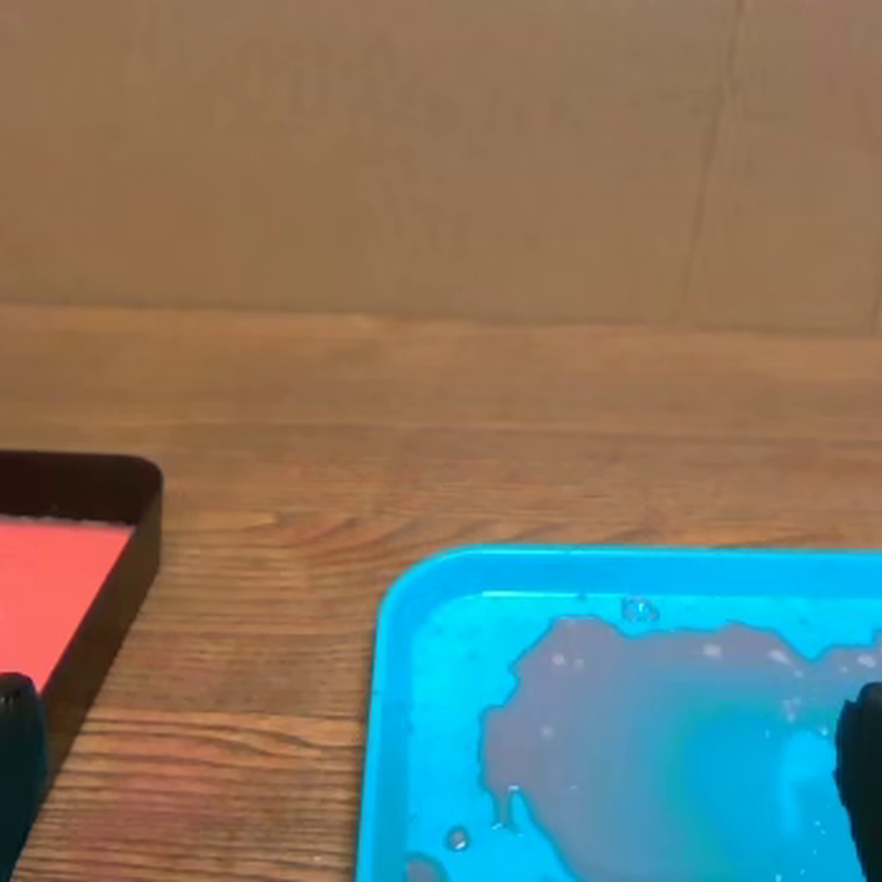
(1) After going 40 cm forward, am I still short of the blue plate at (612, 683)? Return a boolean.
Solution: false
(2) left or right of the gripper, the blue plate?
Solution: Right.
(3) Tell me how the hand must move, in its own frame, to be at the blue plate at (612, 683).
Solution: 6.4 cm right, 15.2 cm down and 16.7 cm forward.
